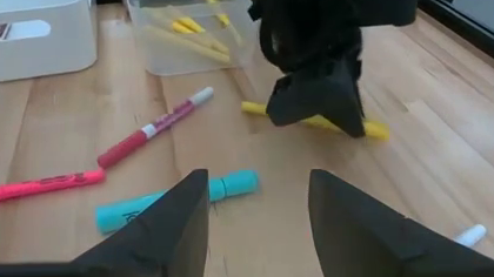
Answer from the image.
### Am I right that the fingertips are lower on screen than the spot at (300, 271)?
no

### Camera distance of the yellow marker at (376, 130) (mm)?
340

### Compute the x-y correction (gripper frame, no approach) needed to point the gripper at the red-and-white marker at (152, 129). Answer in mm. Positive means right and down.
-76, 71

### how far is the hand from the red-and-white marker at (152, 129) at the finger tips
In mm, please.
243

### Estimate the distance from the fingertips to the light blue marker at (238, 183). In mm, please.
178

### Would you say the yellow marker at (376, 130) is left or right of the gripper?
right

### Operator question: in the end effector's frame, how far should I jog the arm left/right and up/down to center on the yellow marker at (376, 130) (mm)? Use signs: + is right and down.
123, 72

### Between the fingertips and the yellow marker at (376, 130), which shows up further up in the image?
the yellow marker at (376, 130)

